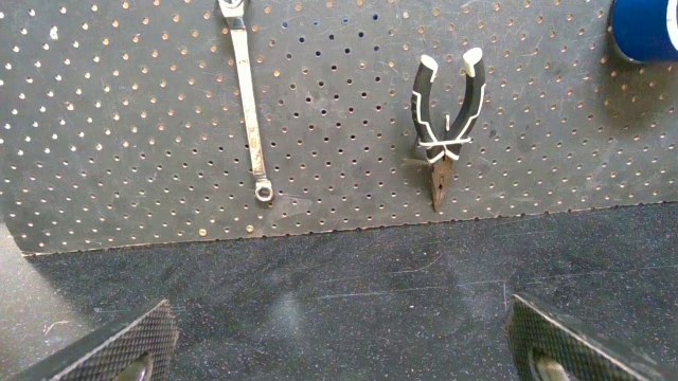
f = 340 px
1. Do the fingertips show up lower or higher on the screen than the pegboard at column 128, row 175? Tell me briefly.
In the image, the fingertips appear lower than the pegboard at column 128, row 175.
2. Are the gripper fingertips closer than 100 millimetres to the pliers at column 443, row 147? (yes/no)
No.
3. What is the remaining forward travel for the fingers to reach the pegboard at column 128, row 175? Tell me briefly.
Around 234 millimetres forward.
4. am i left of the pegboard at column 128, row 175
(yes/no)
No.
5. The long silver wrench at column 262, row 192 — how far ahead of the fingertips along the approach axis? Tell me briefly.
Around 245 millimetres forward.
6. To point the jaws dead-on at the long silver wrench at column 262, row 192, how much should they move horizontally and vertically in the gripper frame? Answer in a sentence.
Shift 89 millimetres to the left and 87 millimetres down.
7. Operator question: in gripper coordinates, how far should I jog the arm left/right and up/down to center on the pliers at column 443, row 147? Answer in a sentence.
To center the pliers at column 443, row 147 on the tool axis, the gripper moves 84 millimetres to the right and 27 millimetres down.
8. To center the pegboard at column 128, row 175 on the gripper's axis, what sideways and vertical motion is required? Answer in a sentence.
To line the gripper up with the pegboard at column 128, row 175 in its own frame, it should move 223 millimetres to the left and 67 millimetres down.
